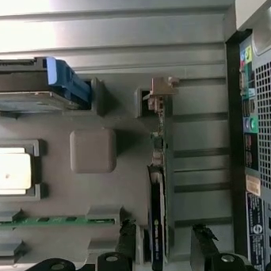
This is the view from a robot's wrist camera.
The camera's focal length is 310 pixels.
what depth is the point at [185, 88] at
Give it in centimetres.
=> I'd say 34.8 centimetres.
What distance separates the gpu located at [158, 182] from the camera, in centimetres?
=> Looks like 26.9 centimetres.
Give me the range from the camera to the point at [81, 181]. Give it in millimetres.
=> 347 millimetres, roughly.
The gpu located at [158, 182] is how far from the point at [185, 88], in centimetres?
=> 12.8 centimetres or so.
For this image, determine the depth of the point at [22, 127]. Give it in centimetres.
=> Roughly 34.4 centimetres.
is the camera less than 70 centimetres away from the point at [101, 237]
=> Yes.
